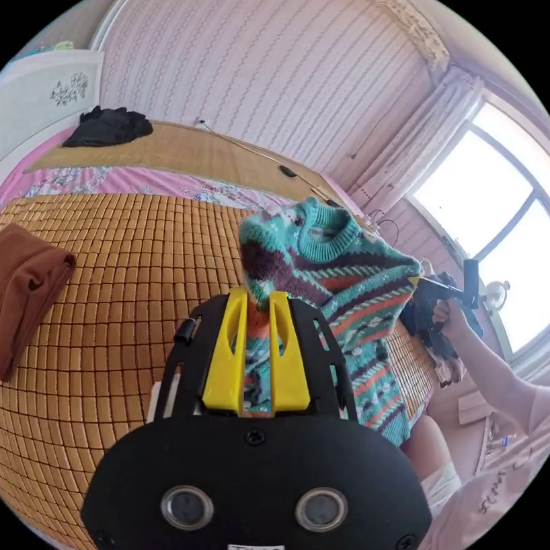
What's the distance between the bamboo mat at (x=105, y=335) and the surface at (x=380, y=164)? 89.3 inches
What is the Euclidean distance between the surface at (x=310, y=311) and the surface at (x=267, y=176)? 37.7 inches
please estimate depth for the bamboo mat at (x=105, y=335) 8.1 inches
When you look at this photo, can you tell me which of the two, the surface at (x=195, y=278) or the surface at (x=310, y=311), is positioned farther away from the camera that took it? the surface at (x=195, y=278)
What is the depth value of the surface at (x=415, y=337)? 26.4 inches
